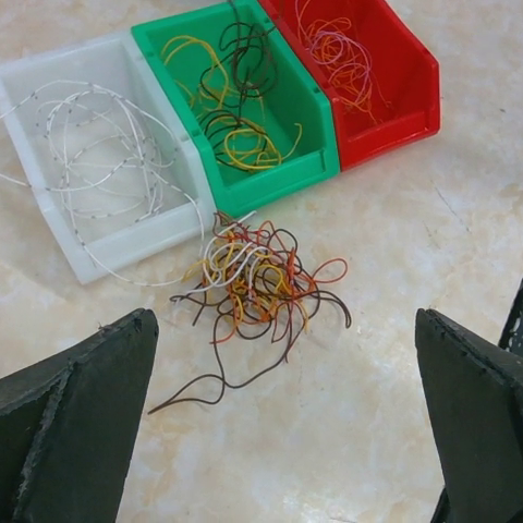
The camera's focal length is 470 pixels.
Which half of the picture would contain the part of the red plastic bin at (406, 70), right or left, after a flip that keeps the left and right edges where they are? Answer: right
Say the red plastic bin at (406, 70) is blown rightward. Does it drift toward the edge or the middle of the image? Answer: the edge
